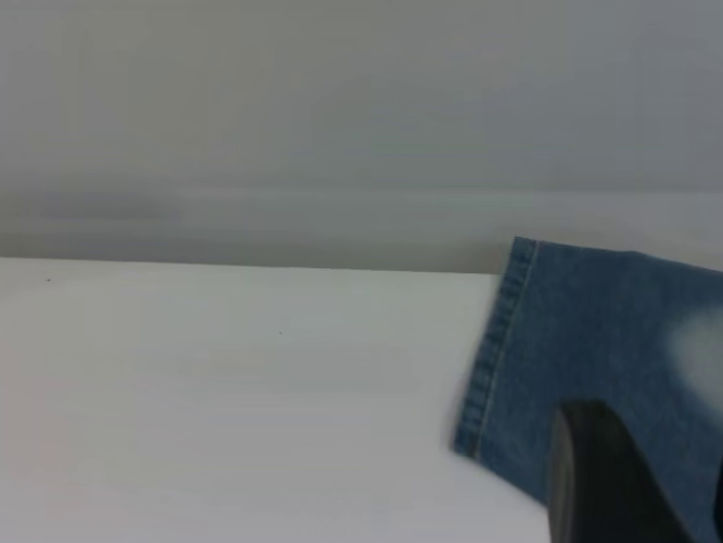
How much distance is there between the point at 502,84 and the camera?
1.708 feet

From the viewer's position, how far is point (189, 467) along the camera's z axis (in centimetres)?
48.2

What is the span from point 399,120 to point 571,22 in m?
0.129

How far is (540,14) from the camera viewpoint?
1.570 feet

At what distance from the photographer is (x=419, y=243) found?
0.623 meters

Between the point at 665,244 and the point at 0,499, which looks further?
the point at 665,244

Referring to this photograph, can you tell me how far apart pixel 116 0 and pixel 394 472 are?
1.086ft

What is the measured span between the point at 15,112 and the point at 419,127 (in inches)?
10.93

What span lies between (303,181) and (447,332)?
0.160 metres

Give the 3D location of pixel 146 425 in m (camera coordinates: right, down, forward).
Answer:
(-0.136, 0.098, 0.497)

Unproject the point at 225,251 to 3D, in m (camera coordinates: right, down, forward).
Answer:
(-0.111, -0.017, 0.637)

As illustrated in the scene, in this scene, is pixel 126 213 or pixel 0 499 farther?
pixel 126 213

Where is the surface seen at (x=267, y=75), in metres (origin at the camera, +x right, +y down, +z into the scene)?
(-0.061, -0.128, 0.515)

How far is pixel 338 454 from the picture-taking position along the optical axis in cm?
49.1

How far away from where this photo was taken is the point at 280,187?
1.965 feet

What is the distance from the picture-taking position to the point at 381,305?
558mm

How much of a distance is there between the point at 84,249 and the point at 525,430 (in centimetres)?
37.6

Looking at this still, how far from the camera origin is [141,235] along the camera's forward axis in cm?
63.2

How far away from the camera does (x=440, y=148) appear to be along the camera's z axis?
0.566m

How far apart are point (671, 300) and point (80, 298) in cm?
41.6
